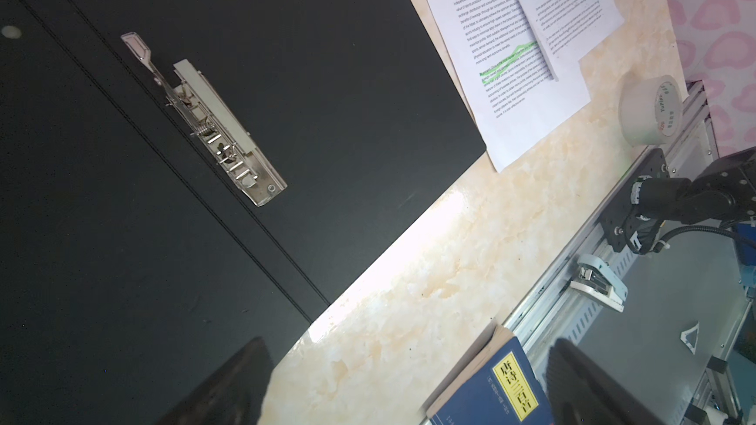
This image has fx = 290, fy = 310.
If depth is the z coordinate along the optical axis, pointing away from the lens, is the depth of the metal clip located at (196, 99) higher than that of the stapler?
[A] no [B] yes
[A]

If the white tape roll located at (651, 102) tows the metal clip behind it, which way is the pair heading in the image, left or right?
[A] left [B] right
[B]

If you rotated the image a full 360 degrees, which side of the stapler would the metal clip be on, left or right?
[A] left [B] right
[A]

Which of the image's two halves, left or right, should you print if you want the white tape roll in the print?
[A] right [B] left
[A]

Is the stapler closer to the right or left edge of the photo?
[A] left [B] right
[B]

Would a depth camera at this viewpoint give the metal clip a lesser depth reading than the stapler?
[A] no [B] yes
[B]

